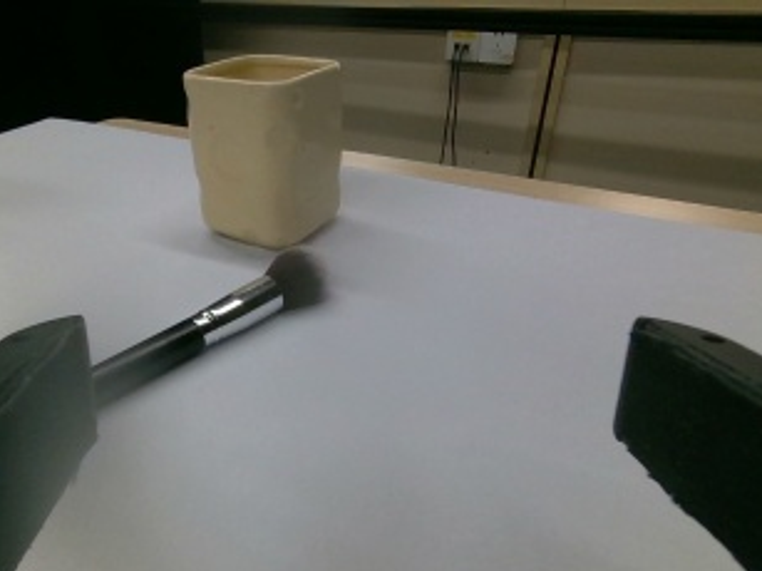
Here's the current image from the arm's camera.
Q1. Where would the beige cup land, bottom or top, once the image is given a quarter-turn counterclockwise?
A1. bottom

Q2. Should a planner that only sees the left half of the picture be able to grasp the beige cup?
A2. yes

